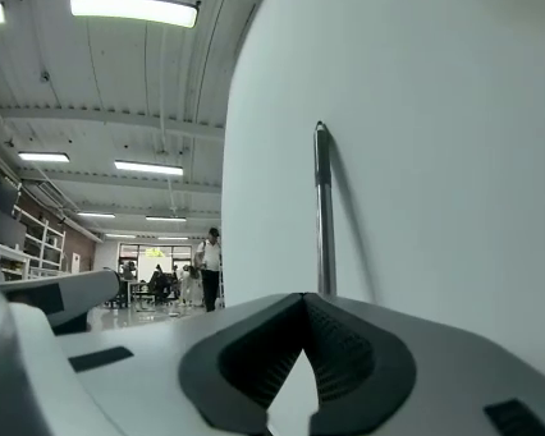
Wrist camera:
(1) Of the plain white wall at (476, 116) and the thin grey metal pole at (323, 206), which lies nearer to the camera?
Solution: The plain white wall
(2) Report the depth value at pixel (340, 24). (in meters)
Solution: Approximately 0.227 m
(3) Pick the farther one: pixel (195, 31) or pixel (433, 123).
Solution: Pixel (195, 31)
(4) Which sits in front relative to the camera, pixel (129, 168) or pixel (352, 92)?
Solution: Pixel (352, 92)
